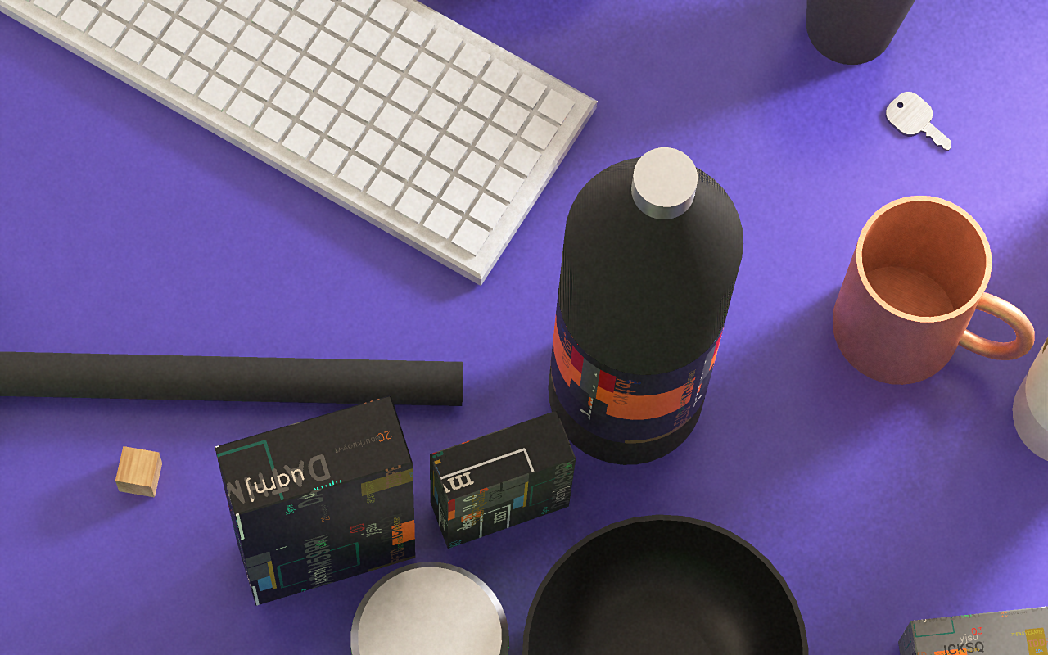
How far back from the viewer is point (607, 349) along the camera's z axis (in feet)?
4.914

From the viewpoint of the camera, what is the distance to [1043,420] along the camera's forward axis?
162.9cm

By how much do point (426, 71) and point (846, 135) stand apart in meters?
0.247

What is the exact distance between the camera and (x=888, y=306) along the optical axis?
5.219ft

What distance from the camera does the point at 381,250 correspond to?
1.705 metres

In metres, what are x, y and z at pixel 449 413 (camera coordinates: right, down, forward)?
(-0.042, 0.048, 1.672)

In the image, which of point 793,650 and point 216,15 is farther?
point 216,15

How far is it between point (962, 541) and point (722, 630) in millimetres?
145

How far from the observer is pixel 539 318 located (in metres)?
1.693

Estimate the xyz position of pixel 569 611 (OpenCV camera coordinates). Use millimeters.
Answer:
(25, 154, 1614)

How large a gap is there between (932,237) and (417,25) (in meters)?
0.325

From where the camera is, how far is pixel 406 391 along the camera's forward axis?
165.3 cm

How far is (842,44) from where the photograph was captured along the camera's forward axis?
1.723 metres

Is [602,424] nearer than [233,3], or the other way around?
[602,424]

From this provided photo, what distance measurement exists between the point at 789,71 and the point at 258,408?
14.61 inches

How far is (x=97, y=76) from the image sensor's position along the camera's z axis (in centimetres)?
173.7

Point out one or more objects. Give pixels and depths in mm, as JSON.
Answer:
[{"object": "box", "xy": [321, 499], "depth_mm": 1485}, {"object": "block", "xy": [138, 472], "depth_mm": 1635}]

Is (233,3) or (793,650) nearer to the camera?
(793,650)
